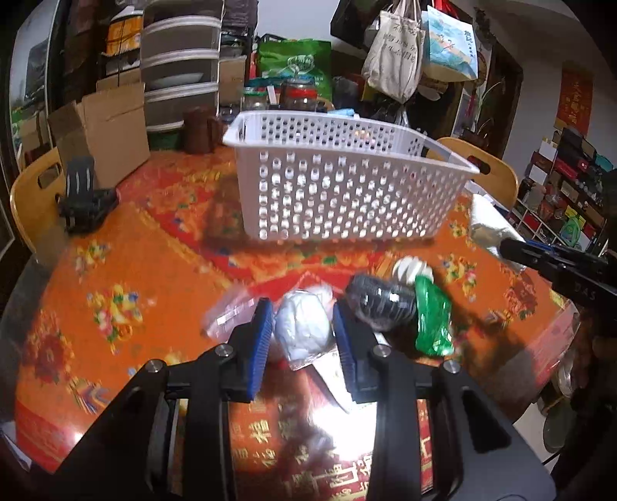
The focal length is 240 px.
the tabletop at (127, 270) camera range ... 8.6in
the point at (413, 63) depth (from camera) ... 25.9in
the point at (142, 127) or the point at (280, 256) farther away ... the point at (142, 127)
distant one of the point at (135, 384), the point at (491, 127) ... the point at (491, 127)
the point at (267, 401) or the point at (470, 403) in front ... the point at (470, 403)
